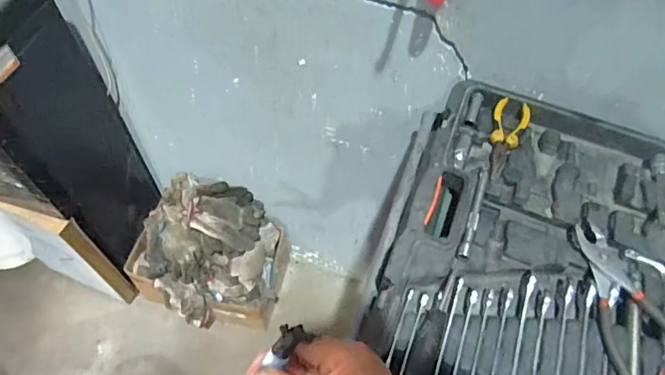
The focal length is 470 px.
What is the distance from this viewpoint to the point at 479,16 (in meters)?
0.710

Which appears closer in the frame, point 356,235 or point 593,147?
point 593,147

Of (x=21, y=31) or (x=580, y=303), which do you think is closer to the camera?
(x=580, y=303)

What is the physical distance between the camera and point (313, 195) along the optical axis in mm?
1293

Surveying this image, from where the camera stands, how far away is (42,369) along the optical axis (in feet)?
4.585

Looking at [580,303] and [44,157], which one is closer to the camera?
[580,303]

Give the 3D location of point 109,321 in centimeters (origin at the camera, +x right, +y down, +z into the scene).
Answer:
(-70.0, 42.1, 148.6)

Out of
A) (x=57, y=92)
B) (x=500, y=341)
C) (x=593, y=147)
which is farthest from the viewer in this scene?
(x=57, y=92)

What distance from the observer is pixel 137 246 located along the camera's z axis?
4.532 feet

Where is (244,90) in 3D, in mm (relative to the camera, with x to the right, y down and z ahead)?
(-190, -207, 1011)

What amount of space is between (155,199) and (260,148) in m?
0.506

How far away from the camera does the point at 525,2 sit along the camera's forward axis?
65.9cm

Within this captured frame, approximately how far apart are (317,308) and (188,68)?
36.17 inches

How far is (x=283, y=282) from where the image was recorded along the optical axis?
5.178 ft

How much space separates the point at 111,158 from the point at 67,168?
0.147 meters

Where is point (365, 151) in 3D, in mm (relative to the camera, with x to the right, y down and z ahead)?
(74, -81, 1064)

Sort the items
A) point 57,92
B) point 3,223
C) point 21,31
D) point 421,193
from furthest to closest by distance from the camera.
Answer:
point 3,223, point 57,92, point 21,31, point 421,193

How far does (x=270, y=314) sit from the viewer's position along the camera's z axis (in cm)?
152.6

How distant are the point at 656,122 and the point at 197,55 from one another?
2.789ft

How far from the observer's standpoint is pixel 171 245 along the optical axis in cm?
133.3

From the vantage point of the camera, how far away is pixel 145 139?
132.7 cm

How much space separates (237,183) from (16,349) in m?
0.875

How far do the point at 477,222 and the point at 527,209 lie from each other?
0.267 ft
